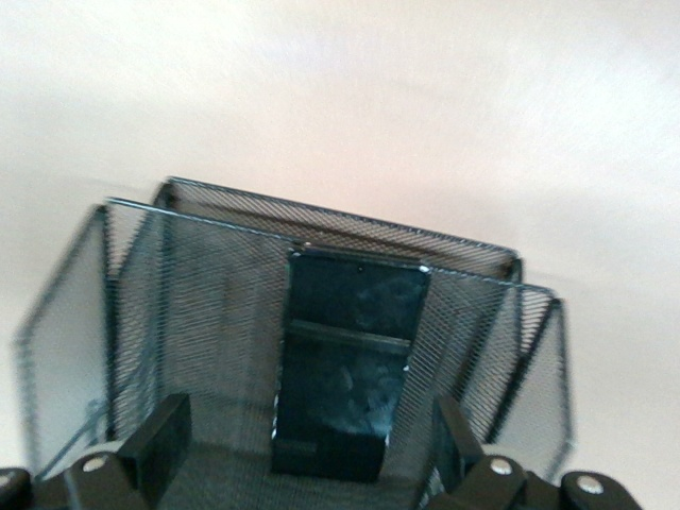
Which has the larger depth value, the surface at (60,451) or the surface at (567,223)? The surface at (567,223).
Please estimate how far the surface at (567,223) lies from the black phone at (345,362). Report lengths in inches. 6.9 in.
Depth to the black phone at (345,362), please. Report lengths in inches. 9.5 in.
